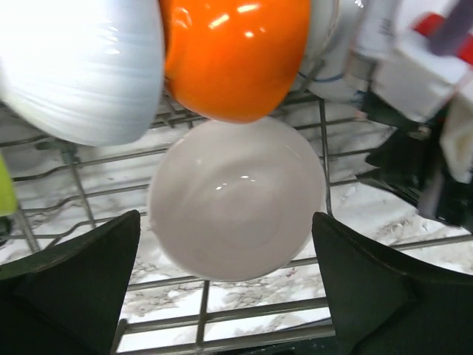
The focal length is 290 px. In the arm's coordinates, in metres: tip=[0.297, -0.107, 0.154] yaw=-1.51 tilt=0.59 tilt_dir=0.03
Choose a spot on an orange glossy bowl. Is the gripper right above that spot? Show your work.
Orange glossy bowl: pixel (235, 51)
Going straight down, the gripper lands at: (228, 169)
Offset right in the picture ≈ 0.006 m
Offset up in the picture ≈ 0.081 m
Picture right, in the arm's axes = (cos(yaw), sin(yaw)) = (cos(-1.51), sin(-1.51)) = (0.061, -0.998)
Picture up, in the arm's axes = (-sin(yaw), cos(yaw)) = (0.998, 0.061)
Move = offset right * picture right + offset up * picture up = 0.006 * (0.061, -0.998) + 0.081 * (0.998, 0.061) = (0.081, -0.001) m
New position = tip + move = (0.297, -0.107) + (0.081, -0.001) = (0.378, -0.108) m
Distance to move = sqrt(0.081^2 + (-0.001)^2) = 0.081 m
Lined up (within 0.02 m)? 0.081 >= 0.02, so no
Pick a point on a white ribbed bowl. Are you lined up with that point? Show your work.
White ribbed bowl: pixel (83, 61)
Going straight down, the gripper lands at: (228, 169)
Offset right in the picture ≈ -0.061 m
Offset up in the picture ≈ 0.076 m
Picture right, in the arm's axes = (cos(yaw), sin(yaw)) = (cos(-1.51), sin(-1.51)) = (0.061, -0.998)
Picture up, in the arm's axes = (-sin(yaw), cos(yaw)) = (0.998, 0.061)
Move = offset right * picture right + offset up * picture up = -0.061 * (0.061, -0.998) + 0.076 * (0.998, 0.061) = (0.072, 0.066) m
New position = tip + move = (0.297, -0.107) + (0.072, 0.066) = (0.369, -0.041) m
Distance to move = sqrt(0.072^2 + 0.066^2) = 0.098 m
Lined up (within 0.02 m)? 0.098 >= 0.02, so no
